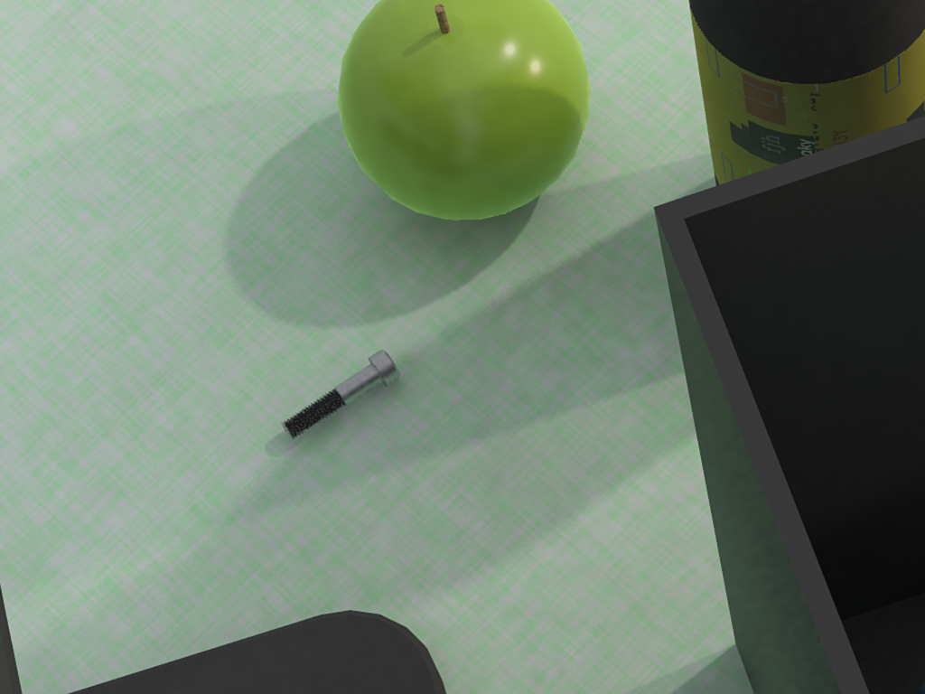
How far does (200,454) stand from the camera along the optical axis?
0.76 meters

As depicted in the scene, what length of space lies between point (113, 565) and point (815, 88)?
233 mm

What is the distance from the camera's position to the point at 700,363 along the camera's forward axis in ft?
1.73

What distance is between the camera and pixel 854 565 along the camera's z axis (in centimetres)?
67.4

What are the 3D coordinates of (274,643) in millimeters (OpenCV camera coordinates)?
(-48, 76, 715)

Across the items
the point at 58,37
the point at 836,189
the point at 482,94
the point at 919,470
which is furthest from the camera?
the point at 58,37

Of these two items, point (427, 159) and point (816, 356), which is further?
point (427, 159)

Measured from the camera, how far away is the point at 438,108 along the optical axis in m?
0.73

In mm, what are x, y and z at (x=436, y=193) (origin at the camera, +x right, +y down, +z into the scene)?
(-7, -41, 739)

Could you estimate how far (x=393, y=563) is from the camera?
0.73 meters

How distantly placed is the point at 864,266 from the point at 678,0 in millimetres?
266

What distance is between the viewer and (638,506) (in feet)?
2.39

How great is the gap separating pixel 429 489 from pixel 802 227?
0.23m

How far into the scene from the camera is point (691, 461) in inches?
28.82

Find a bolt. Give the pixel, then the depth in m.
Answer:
(344,393), 0.749 m

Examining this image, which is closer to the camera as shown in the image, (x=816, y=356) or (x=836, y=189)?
(x=836, y=189)

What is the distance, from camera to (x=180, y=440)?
75.8 centimetres

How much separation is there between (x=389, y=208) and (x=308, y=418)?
7.0cm
